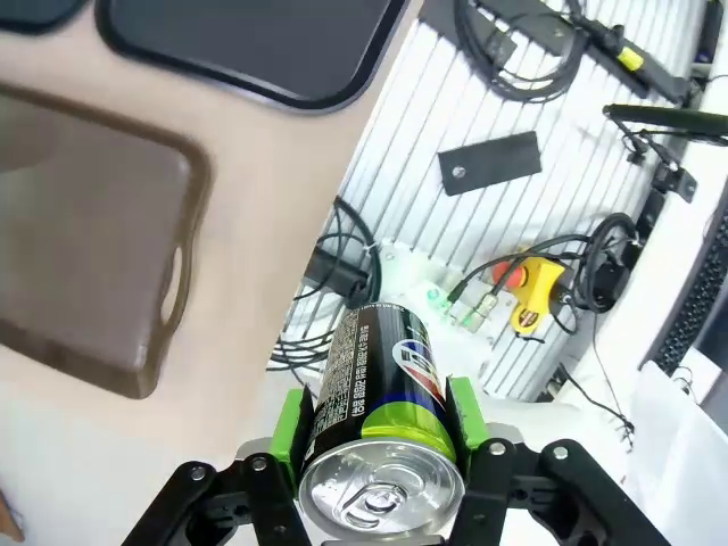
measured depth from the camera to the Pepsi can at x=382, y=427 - 10.7 cm
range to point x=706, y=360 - 74.1 cm
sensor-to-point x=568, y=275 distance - 54.4 cm
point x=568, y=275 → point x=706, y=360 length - 61.4 cm
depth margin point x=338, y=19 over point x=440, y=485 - 20.3 cm
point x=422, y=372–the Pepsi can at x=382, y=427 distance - 3.8 cm
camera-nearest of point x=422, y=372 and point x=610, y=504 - point x=610, y=504
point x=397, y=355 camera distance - 14.5 cm
